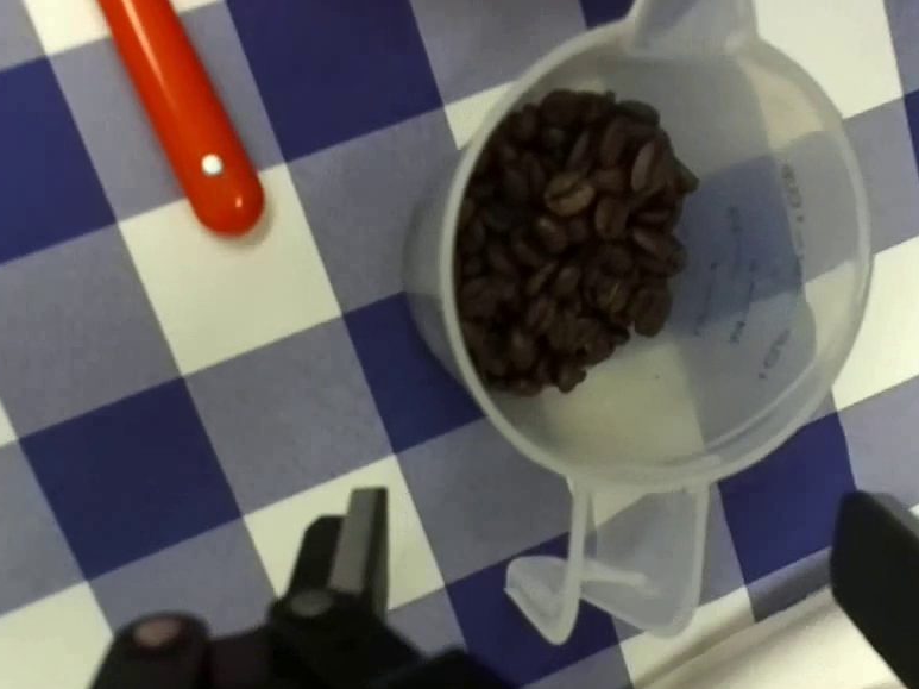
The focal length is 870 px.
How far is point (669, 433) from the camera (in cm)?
23.4
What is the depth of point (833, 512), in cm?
27.4
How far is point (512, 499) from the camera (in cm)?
25.3
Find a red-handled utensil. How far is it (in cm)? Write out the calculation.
Pixel: (189, 130)
Endpoints: (151, 126), (217, 93)
Size in pixels = sqrt((217 - 151)^2 + (126 - 93)^2) = 74 px
Real size ≈ 1.8 cm
Distance = focal length * real size / size in pixels = 870 * 1.8 / 74 = 21.2 cm
